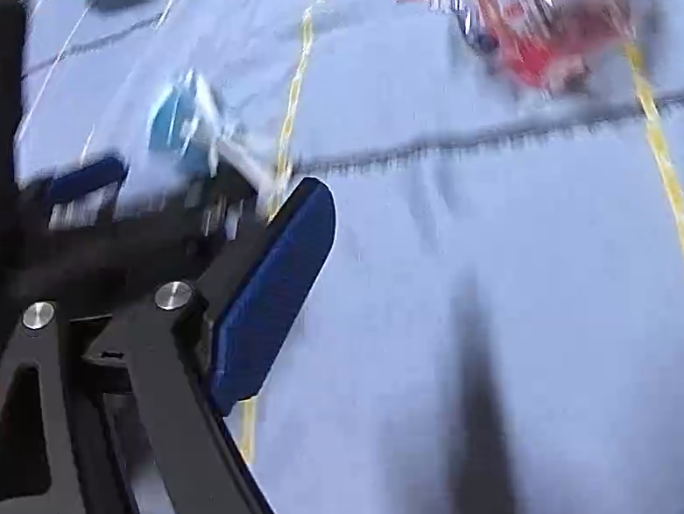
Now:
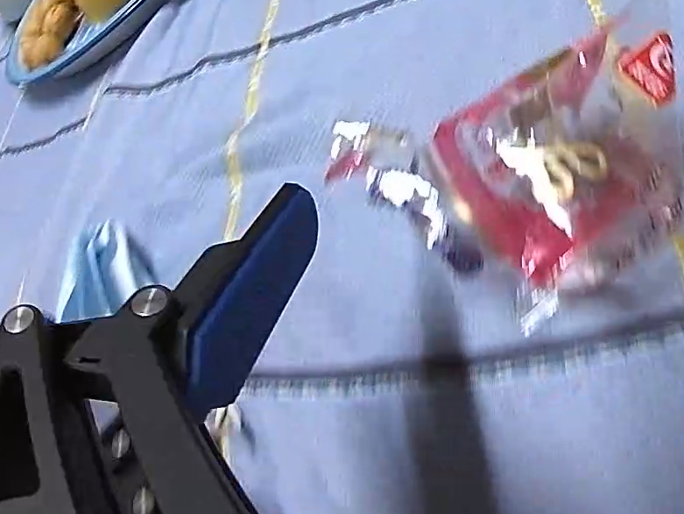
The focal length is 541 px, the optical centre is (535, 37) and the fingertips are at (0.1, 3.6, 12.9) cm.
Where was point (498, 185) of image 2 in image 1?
[511, 21]
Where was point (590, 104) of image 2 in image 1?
out of view
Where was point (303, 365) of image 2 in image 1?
[351, 151]
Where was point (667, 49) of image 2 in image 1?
out of view
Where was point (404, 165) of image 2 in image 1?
out of view
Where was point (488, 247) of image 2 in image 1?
[499, 54]
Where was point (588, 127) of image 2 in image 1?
out of view
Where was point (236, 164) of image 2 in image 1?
[309, 29]
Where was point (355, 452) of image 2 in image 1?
[384, 211]
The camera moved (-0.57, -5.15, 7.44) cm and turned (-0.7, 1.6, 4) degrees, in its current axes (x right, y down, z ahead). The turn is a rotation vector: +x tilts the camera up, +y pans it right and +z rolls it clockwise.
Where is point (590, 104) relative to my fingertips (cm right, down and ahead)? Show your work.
In image 1: out of view, so can't triangulate
Depth ≈ 12.0 cm
Right of the camera = (x − centre x) × depth ÷ focal length = (590 − 535) × 12.0 ÷ 541 = 1.2 cm
Down from the camera = (y − centre y) × depth ÷ focal length = (104 − 37) × 12.0 ÷ 541 = 1.5 cm
From the fingertips = (right, down, depth) − fingertips = (1.2, 1.5, 12.0) − (0.1, 3.6, 12.9) = (1.1, -2.1, -0.9) cm
Is that point where the fingertips would close? no
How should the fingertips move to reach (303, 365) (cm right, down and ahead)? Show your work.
In image 1: (351, 151)
Lens distortion: too large to triangulate
Depth ≈ 13.5 cm
Right of the camera ≈ -7.3 cm
Down from the camera ≈ 10.3 cm
From the fingertips = (right, down, depth) − fingertips = (-7.3, 10.3, 13.5) − (0.1, 3.6, 12.9) = (-7.4, 6.7, 0.6) cm
Is that point where the fingertips would close? no
